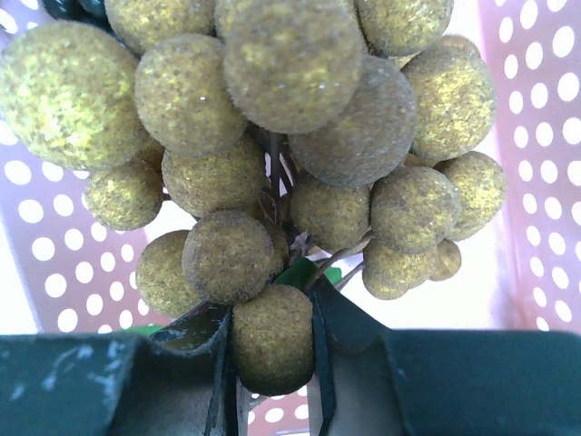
z offset the surface at 560,260 from the surface at 321,111 (mm):
85
farther object (the surface at 559,311 | the surface at 163,126):
surface at 559,311
closer: the surface at 261,287 or the surface at 124,302:
surface at 261,287
the surface at 123,218 camera distance (mm):
102
real distance the surface at 559,311 to the surface at 163,126 (mm):
177
Euclidean distance the surface at 123,218 to the surface at 261,287 (mm):
46
